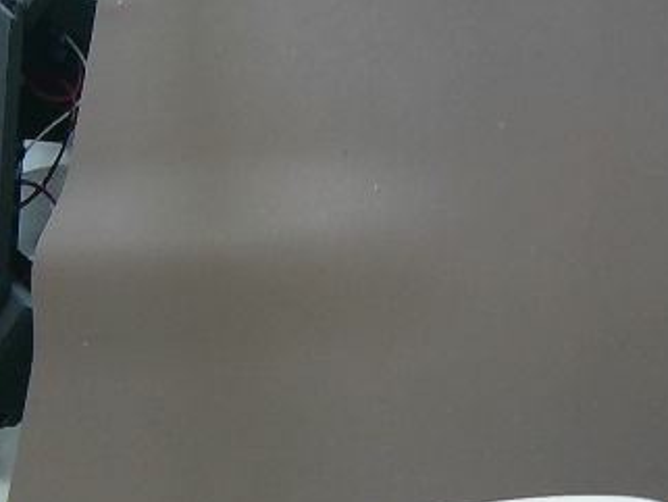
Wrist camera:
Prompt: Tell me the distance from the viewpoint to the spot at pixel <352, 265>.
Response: 0.468 m

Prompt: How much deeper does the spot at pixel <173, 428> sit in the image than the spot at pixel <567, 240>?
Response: 0.099 m

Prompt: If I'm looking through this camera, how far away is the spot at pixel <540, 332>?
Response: 0.409 m

